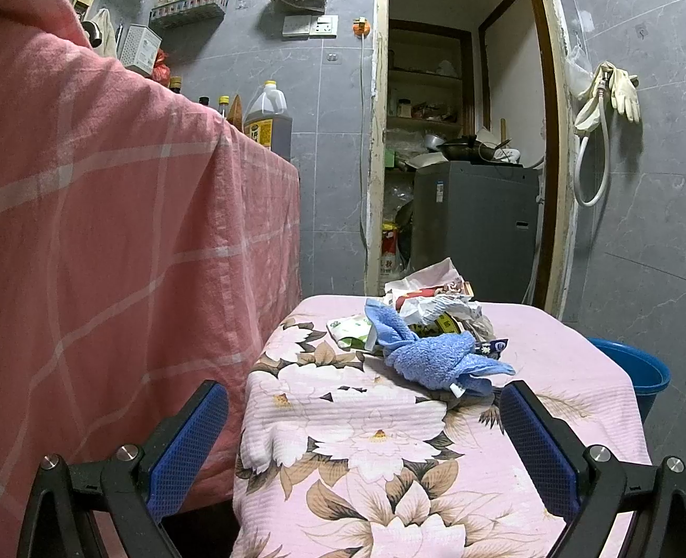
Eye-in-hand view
Give the depth of the flowery pink table at (x=400, y=463) relative to the camera. Tell me briefly.
Roughly 8.0 inches.
Give the depth of the blue rag at (x=432, y=355) relative to the camera. Tell me briefly.
Roughly 10.2 inches.
Give the depth of the point at (x=411, y=364) relative to the camera. Tell me briefly.
Roughly 10.6 inches.
Give the depth of the point at (x=421, y=257) relative to the camera. Tell me briefly.
Roughly 65.3 inches.
Give the depth of the point at (x=352, y=477) relative to the camera. Tell me briefly.
Roughly 7.4 inches.
Give the depth of the point at (x=319, y=550) relative to the camera. Tell me briefly.
Roughly 5.2 inches.
